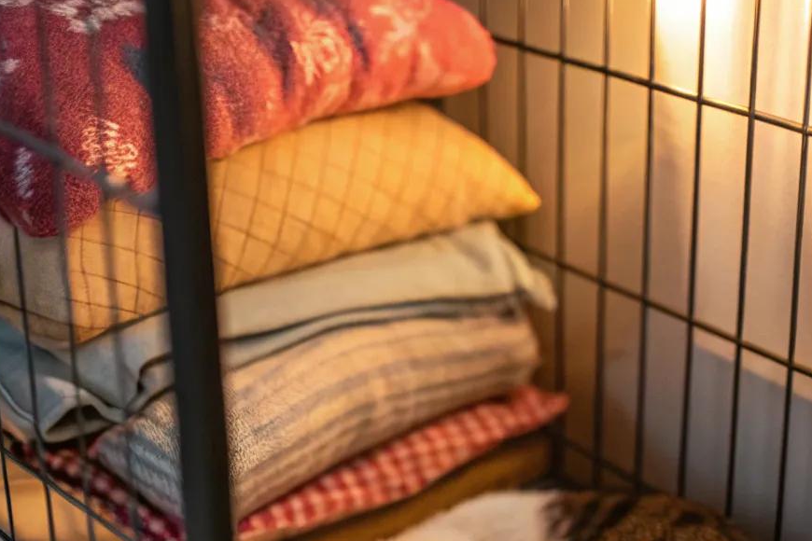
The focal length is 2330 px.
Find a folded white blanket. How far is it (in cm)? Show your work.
Position in the image: (331, 403)
Edges: (116, 472), (533, 335)
Span in the image = sqrt((533 - 116)**2 + (472 - 335)**2) = 439 px
True span ~ 31.0 cm
Distance from the camera = focal length * true span / span in the image = 2330 * 31.0 / 439 = 164.5 cm
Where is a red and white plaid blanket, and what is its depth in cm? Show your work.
Position in the image: (329, 488)
Edges: (97, 514), (566, 407)
Span in the image = sqrt((566 - 97)**2 + (514 - 407)**2) = 481 px
True span ~ 34.9 cm
Distance from the camera = focal length * true span / span in the image = 2330 * 34.9 / 481 = 169.1 cm
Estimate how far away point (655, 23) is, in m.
1.647
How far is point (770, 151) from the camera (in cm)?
159.8
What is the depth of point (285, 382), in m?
1.620
